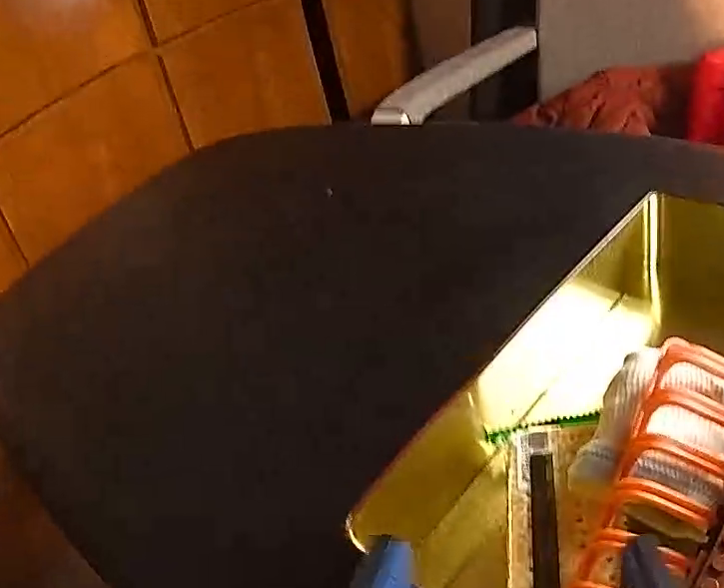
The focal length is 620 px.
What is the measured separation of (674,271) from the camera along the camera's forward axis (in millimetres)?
342

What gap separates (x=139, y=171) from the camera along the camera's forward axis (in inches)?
40.86

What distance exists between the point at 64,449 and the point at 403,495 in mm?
296

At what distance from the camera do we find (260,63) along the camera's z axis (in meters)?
1.203

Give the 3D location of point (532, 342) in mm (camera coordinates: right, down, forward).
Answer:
(78, 22, 272)

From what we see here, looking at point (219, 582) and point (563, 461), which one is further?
point (219, 582)

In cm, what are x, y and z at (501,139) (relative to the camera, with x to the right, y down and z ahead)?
(13.6, -16.0, 60.4)

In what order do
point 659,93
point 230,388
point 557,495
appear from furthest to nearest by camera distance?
point 659,93 → point 230,388 → point 557,495

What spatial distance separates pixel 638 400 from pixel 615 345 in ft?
0.374

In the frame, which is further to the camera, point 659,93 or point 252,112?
point 252,112

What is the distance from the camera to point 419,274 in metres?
0.435

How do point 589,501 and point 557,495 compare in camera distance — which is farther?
point 557,495

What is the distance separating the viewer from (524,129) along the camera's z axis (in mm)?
610

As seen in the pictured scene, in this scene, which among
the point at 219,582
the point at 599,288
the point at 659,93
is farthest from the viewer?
the point at 659,93

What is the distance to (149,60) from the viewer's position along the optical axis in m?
1.010

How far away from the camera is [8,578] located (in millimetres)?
899

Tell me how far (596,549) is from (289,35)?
1279 millimetres

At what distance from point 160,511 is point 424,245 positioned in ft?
0.884

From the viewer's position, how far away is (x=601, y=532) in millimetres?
166

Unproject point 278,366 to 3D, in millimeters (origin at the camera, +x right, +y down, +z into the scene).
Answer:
(-55, 46, 396)

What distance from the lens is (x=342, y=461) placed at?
0.312 m

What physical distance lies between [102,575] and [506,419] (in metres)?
0.246

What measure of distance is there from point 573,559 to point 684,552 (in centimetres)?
4.9
